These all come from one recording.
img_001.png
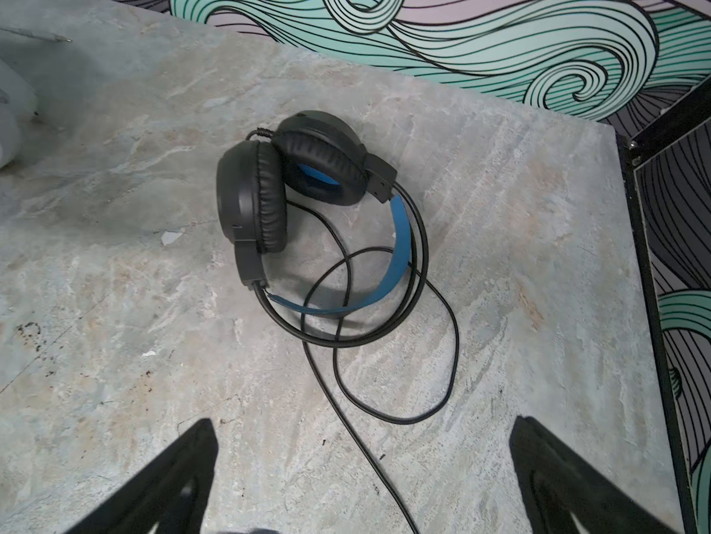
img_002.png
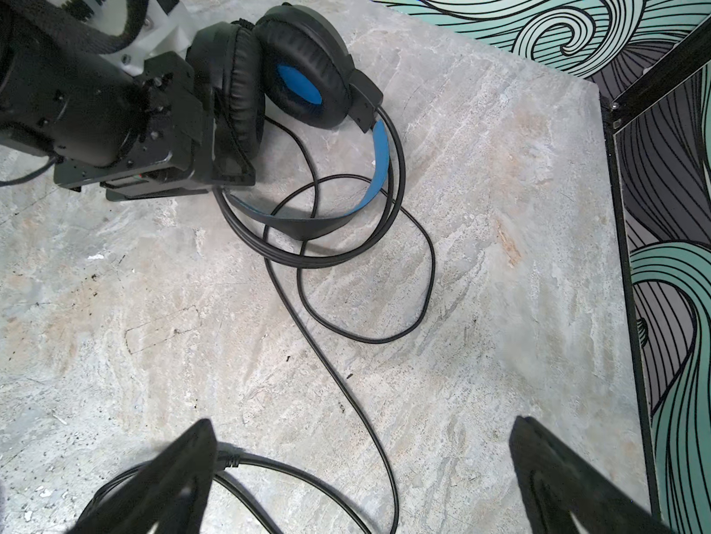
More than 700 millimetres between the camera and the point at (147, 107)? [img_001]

no

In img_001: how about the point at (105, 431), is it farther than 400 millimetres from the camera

no

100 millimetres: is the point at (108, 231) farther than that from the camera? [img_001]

yes

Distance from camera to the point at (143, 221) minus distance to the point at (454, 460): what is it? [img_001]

about 49 millimetres

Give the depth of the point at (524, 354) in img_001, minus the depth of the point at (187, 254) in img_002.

49 millimetres

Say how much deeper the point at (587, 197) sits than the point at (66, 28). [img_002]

about 230 millimetres

